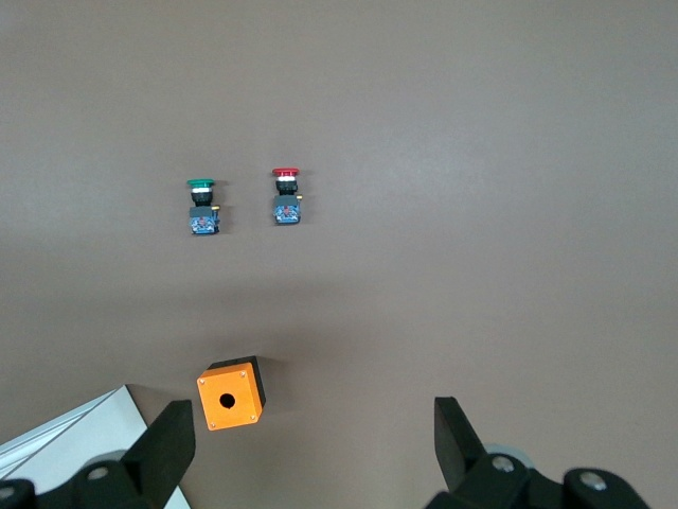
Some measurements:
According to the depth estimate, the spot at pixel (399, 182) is 603 mm from the camera.
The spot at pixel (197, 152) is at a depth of 603 mm.
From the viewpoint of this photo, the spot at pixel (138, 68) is 592 mm away.
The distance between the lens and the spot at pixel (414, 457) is 647 mm.
